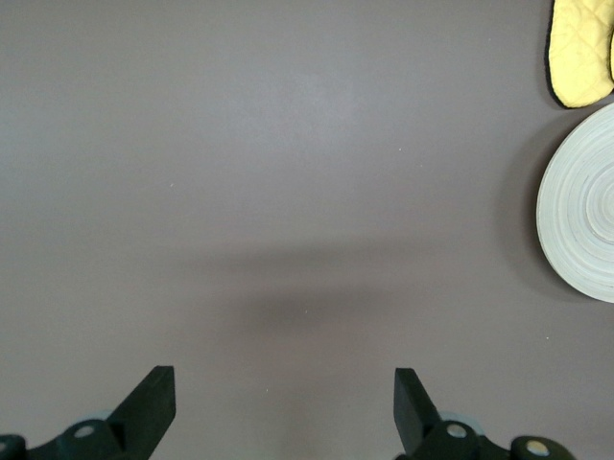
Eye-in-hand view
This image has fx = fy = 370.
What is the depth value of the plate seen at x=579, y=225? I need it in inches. around 21.0 inches
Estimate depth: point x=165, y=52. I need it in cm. around 51.5 centimeters
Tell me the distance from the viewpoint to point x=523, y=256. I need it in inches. around 22.1 inches
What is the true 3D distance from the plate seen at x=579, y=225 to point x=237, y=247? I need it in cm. around 50.2 centimeters
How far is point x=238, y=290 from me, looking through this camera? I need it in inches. around 22.5 inches
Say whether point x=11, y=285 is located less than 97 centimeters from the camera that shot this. yes
